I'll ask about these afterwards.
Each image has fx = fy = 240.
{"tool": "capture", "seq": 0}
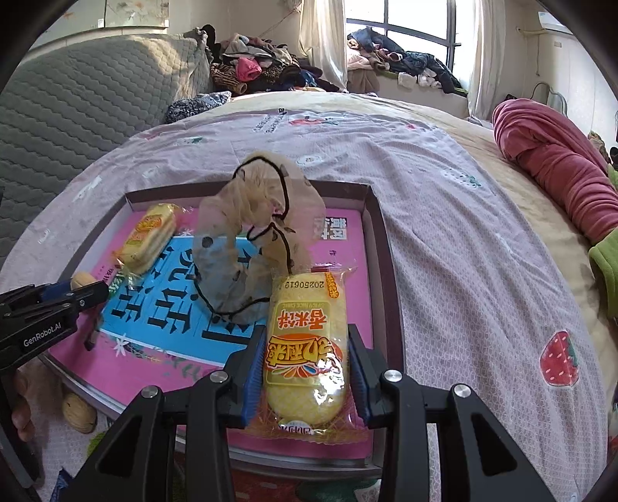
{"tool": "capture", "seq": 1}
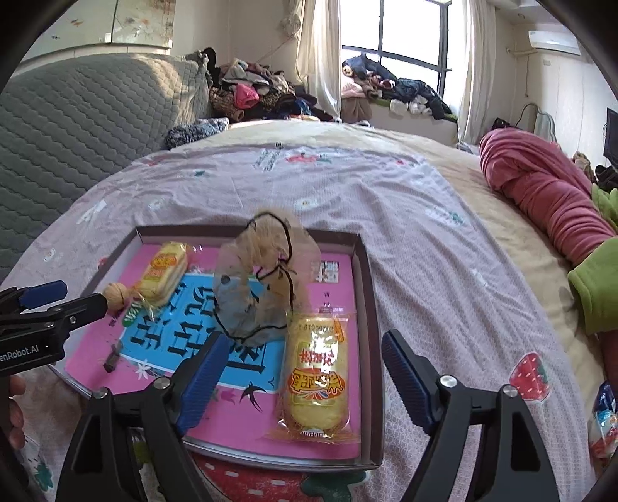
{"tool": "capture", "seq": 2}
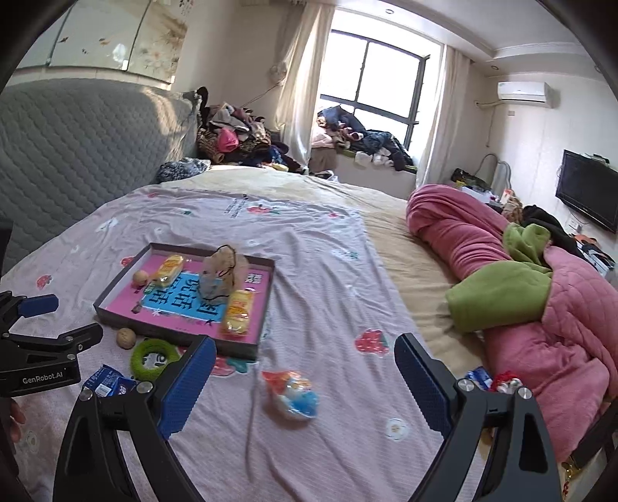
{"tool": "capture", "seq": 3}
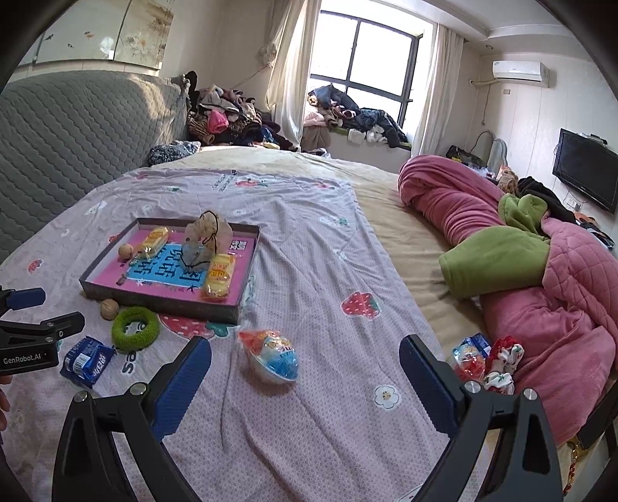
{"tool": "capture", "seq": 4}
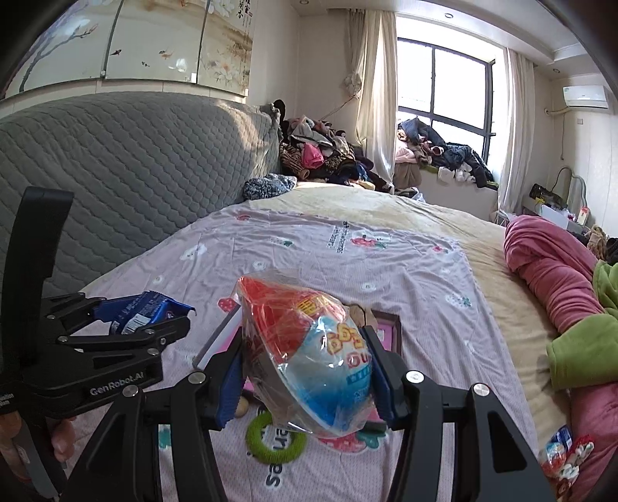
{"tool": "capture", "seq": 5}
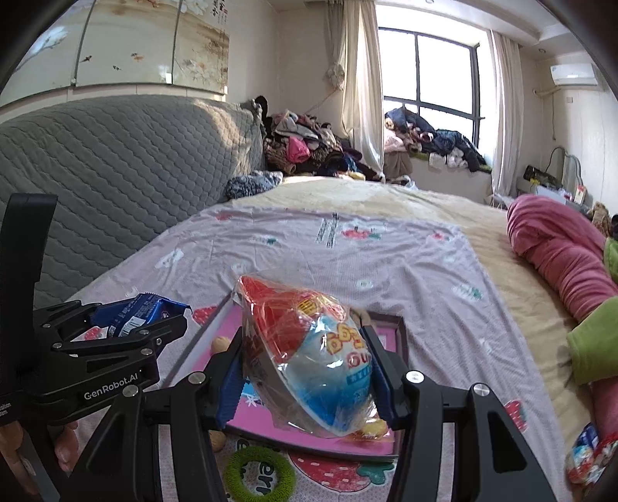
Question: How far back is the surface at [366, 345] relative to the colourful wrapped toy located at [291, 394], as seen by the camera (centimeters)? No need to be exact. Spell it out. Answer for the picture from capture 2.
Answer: Thirteen centimetres.

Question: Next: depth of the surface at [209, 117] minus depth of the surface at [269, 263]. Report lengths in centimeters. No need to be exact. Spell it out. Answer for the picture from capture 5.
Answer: Forty-five centimetres.

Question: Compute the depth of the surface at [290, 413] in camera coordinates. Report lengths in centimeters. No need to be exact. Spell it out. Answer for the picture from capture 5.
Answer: Seven centimetres.

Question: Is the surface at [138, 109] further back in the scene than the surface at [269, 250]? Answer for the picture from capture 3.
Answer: Yep.

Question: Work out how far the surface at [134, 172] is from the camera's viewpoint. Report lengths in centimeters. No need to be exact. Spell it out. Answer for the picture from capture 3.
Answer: Seventy-five centimetres.

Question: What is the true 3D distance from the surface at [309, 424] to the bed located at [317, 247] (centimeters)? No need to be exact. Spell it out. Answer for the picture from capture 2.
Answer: Forty-five centimetres.

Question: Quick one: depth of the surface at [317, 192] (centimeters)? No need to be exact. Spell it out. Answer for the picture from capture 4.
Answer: One hundred thirty-six centimetres.

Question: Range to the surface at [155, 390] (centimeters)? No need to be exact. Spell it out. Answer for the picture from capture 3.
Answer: Six centimetres.

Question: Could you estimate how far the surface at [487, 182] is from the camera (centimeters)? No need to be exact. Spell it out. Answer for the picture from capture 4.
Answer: Two hundred six centimetres.

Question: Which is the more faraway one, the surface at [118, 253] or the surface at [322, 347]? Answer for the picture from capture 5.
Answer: The surface at [118, 253].

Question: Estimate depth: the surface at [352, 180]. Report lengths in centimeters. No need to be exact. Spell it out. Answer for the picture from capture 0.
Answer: Twenty-six centimetres.

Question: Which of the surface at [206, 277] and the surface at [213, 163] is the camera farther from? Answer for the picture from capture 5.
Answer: The surface at [213, 163].

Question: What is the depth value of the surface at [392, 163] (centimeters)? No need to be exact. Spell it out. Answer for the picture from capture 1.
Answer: Fifty-six centimetres.

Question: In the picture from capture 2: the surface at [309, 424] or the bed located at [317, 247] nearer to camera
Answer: The surface at [309, 424].

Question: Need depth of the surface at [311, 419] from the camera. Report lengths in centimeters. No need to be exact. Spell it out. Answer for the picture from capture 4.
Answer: Seven centimetres.

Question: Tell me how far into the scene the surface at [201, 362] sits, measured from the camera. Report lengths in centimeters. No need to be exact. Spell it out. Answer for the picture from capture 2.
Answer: Nine centimetres.

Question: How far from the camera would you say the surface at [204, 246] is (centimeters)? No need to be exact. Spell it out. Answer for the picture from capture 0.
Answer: Fifteen centimetres.

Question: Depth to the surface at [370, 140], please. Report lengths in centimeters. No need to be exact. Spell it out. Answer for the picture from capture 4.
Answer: Two hundred eleven centimetres.

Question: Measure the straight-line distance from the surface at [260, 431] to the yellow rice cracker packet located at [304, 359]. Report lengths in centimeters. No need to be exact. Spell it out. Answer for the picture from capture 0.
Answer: Four centimetres.

